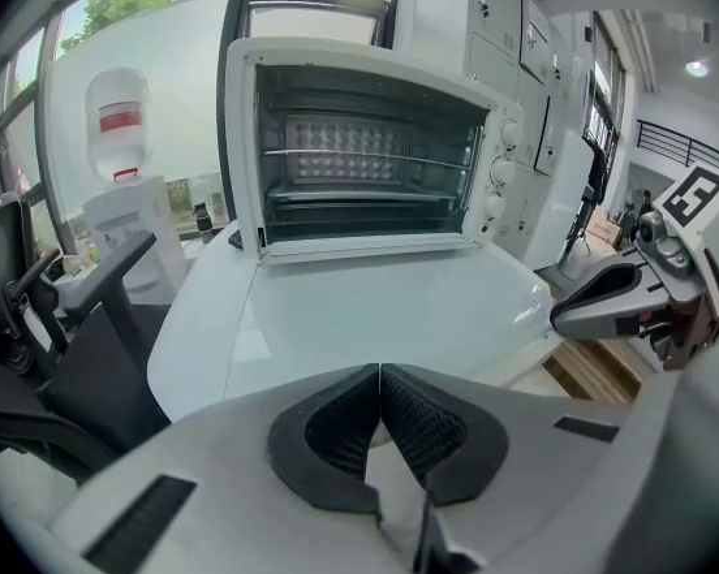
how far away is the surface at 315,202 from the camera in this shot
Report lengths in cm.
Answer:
27 cm.
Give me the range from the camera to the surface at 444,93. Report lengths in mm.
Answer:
170 mm.
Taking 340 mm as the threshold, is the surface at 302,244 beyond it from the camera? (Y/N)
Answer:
N.
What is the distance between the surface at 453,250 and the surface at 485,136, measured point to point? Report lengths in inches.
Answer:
8 in.
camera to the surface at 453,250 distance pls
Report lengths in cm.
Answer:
34 cm.
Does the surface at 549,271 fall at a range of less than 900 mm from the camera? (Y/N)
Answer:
N.
